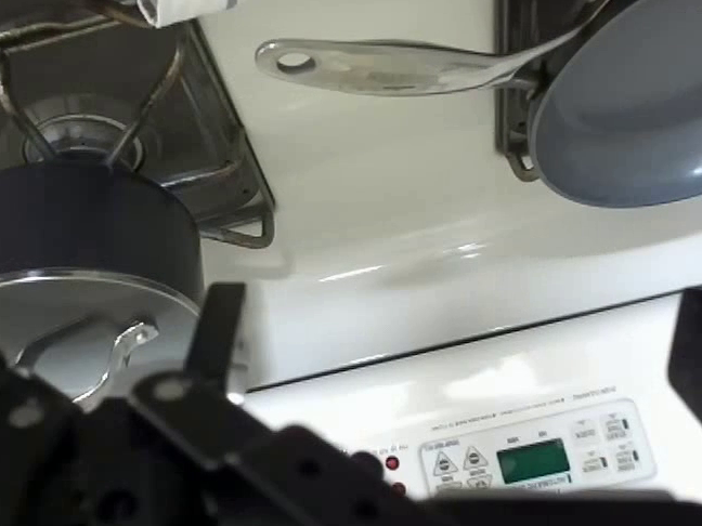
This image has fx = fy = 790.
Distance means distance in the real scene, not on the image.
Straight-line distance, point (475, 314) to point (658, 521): 21 inches.
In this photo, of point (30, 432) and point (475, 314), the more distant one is point (475, 314).
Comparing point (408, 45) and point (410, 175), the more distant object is point (410, 175).
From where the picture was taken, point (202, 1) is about 15 inches away.
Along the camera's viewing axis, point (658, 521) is 4 inches out.
